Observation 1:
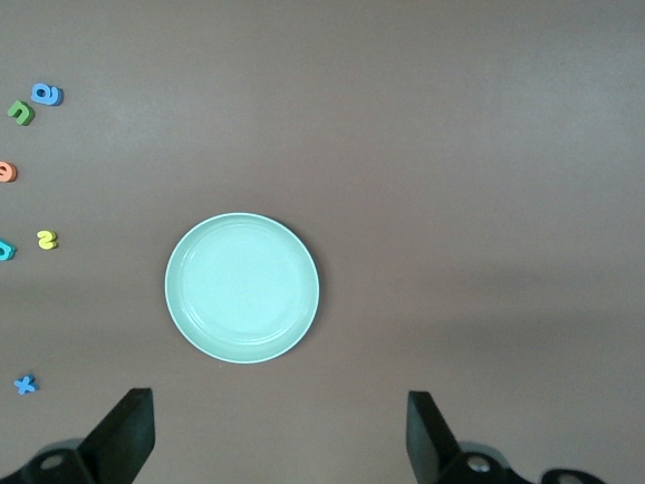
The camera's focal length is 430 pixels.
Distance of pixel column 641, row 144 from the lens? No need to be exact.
0.54 m
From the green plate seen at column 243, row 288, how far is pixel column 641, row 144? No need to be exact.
0.54 m
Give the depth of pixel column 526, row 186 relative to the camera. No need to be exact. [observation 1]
0.55 m
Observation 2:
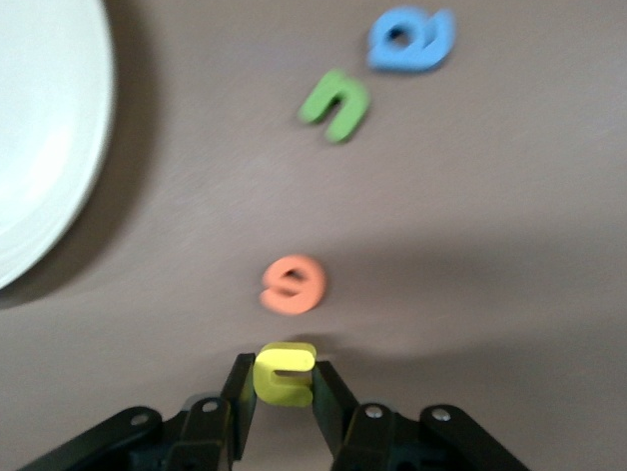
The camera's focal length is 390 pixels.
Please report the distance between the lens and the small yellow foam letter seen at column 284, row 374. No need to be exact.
0.15 m
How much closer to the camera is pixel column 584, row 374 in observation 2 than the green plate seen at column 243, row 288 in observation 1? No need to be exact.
0.40 m
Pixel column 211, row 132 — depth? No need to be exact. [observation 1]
0.54 m
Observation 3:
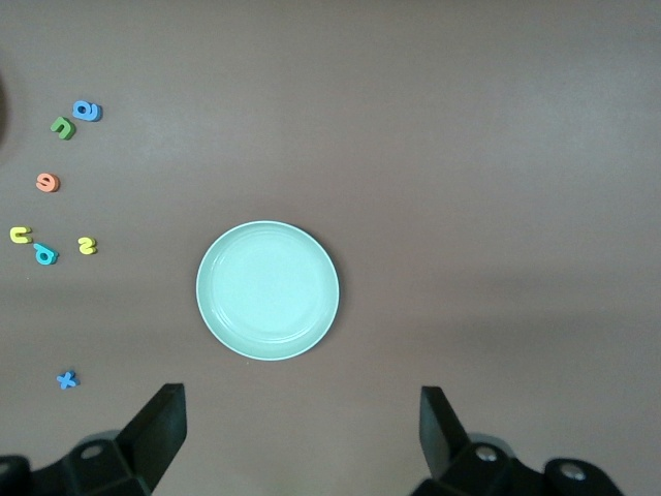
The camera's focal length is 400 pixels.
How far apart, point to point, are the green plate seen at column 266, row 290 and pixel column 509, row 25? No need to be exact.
0.48 m
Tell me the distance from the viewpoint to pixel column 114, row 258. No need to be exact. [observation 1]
0.57 m
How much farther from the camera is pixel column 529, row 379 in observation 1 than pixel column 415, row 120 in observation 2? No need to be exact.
0.42 m
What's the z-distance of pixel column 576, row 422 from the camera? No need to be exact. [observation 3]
0.60 m
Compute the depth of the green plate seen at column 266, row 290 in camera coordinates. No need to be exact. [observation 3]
0.58 m
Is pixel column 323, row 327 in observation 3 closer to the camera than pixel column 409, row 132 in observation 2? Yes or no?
No
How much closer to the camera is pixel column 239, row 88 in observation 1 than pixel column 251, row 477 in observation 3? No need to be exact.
0.09 m
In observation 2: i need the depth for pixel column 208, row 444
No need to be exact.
0.10 m
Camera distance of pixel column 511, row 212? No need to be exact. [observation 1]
0.56 m
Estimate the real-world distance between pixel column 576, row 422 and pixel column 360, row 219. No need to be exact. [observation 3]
0.45 m
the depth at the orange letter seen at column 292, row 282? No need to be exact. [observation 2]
0.17 m
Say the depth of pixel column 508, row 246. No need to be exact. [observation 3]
0.56 m
